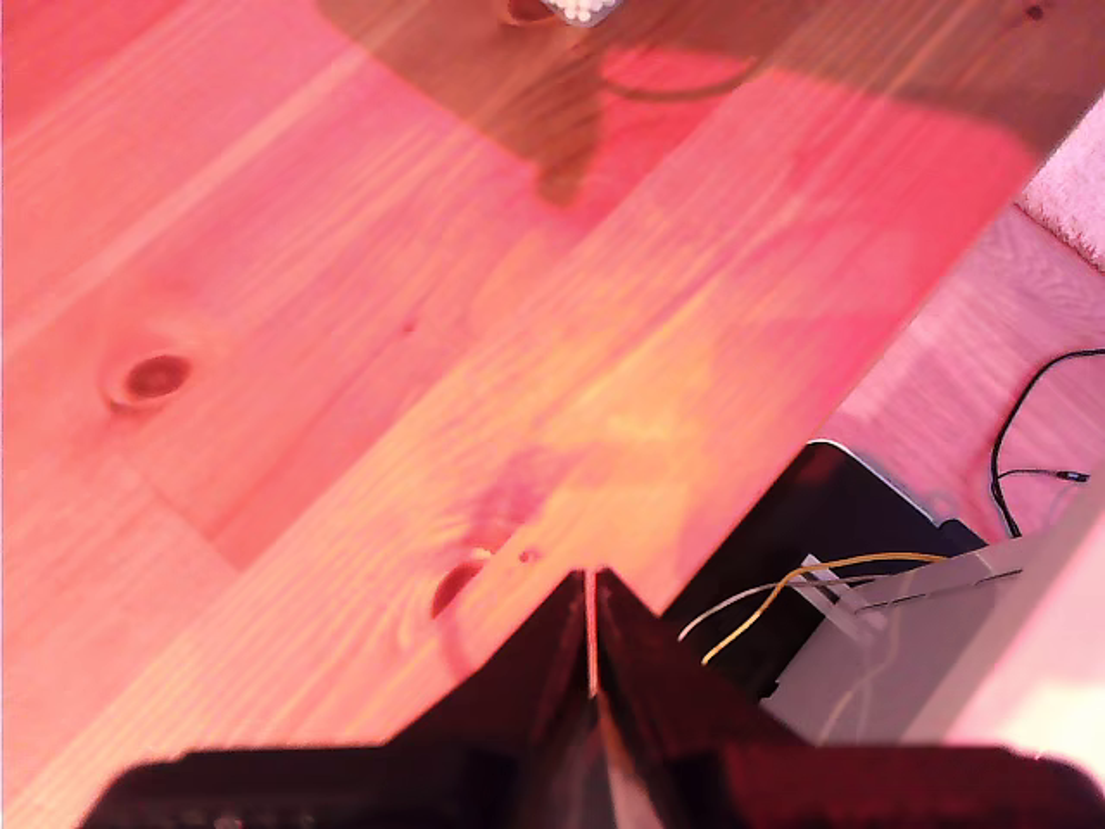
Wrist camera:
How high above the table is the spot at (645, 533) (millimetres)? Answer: 0 mm
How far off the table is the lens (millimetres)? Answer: 208 mm
